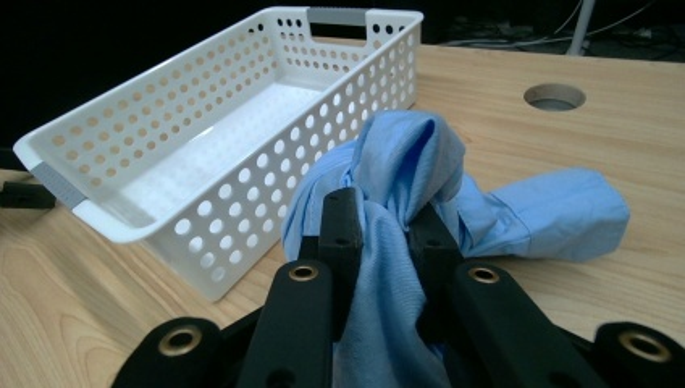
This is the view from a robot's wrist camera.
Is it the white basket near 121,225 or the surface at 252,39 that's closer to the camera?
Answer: white basket near 121,225
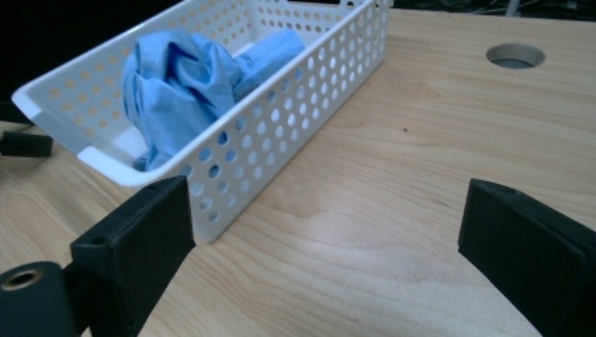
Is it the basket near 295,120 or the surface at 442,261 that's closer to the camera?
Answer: surface at 442,261
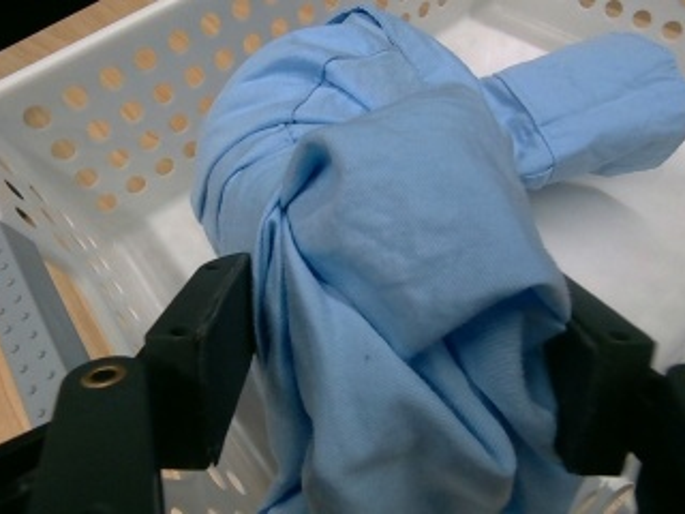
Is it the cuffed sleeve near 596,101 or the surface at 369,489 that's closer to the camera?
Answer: surface at 369,489
